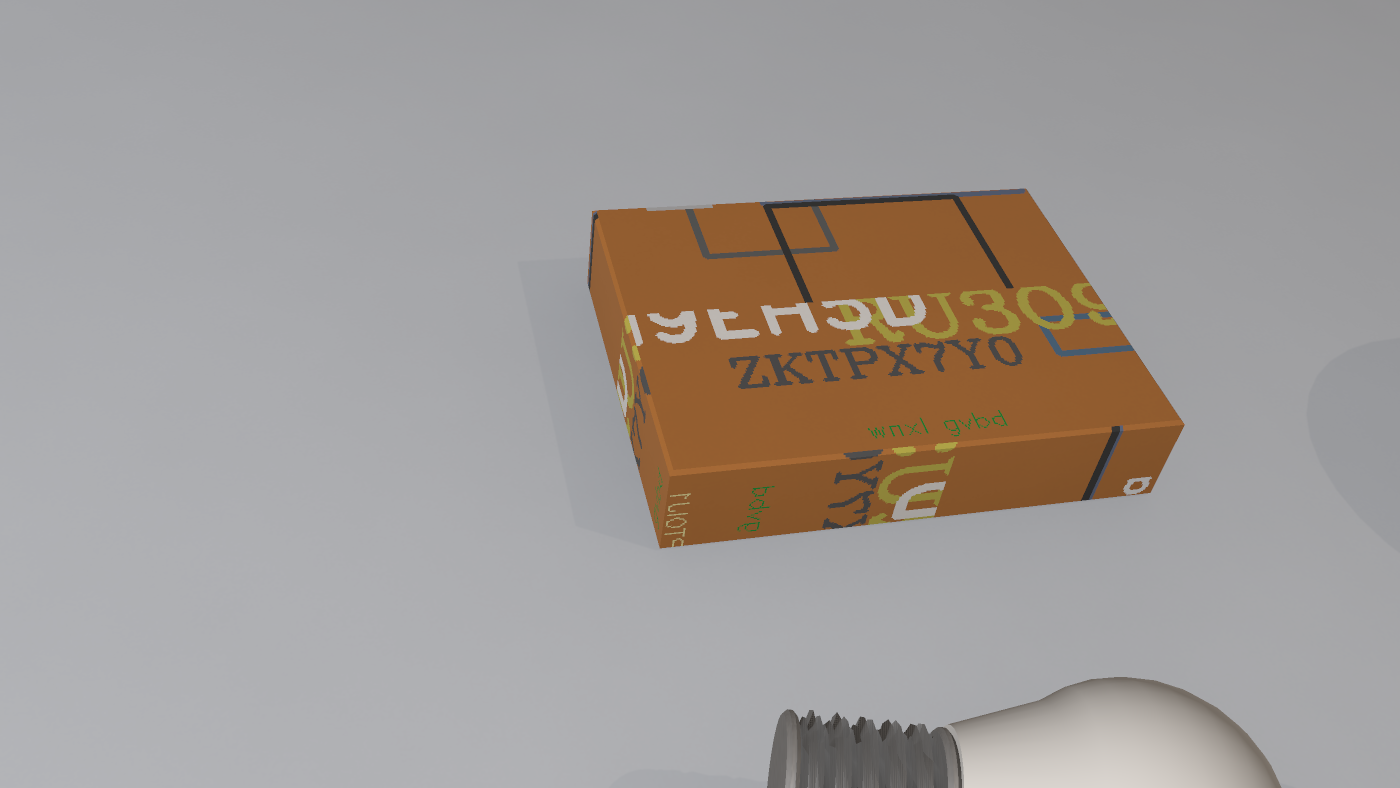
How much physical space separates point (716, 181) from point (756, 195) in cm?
1.2

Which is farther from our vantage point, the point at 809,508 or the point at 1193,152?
the point at 1193,152

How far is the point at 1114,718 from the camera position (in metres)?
0.199

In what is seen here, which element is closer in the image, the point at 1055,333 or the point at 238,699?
the point at 238,699

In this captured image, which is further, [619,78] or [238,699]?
[619,78]

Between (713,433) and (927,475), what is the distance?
4.5 centimetres

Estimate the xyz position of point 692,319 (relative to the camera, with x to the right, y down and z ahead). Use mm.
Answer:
(-2, -16, 287)

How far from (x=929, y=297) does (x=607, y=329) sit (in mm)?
72

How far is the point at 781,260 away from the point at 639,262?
0.106 feet

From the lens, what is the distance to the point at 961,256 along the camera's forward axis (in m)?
0.314

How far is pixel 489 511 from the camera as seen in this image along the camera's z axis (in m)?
0.273

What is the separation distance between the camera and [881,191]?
0.369m

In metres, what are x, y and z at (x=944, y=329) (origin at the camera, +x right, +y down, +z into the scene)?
(0.053, -0.014, 0.294)

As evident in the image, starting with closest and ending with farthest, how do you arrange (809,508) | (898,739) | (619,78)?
(898,739) → (809,508) → (619,78)

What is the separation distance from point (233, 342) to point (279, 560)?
64mm

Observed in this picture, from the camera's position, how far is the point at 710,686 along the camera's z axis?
248mm

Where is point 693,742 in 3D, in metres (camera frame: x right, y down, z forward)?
(-0.001, 0.061, 0.240)

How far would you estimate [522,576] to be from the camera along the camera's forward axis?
0.859 feet

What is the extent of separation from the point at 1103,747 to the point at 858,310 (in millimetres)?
124

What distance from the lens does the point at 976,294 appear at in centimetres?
30.4

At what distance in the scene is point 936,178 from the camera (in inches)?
14.84

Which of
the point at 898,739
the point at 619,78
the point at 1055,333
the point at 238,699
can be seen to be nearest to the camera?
the point at 898,739

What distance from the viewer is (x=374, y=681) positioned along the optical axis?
241 mm
